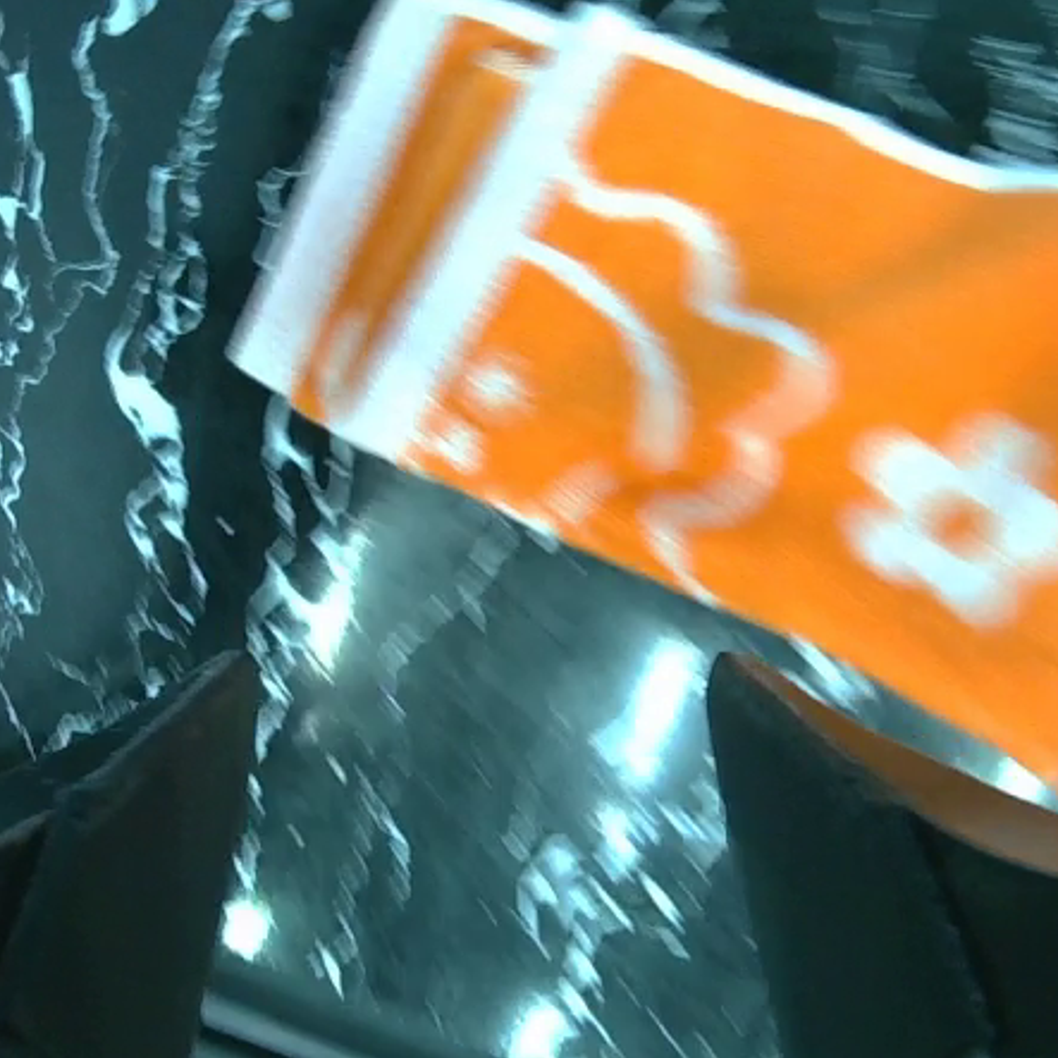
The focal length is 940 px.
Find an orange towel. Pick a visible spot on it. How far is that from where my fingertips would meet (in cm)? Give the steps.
Where the fingertips would meet: at (480, 679), depth ≈ 14.9 cm
Orange towel: at (882, 392), depth ≈ 23.2 cm
Ahead = object depth - fingertip depth = 23.2 - 14.9 = 8.3 cm
Right of the fingertips ≈ 9.9 cm
Down from the fingertips ≈ -6.0 cm
Straight-line distance = √(ahead² + right² + down²) = √(8.3² + 9.9² + (-6.0)²) = 14.2 cm
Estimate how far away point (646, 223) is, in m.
0.232
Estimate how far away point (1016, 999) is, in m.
0.064
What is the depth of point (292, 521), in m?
0.285
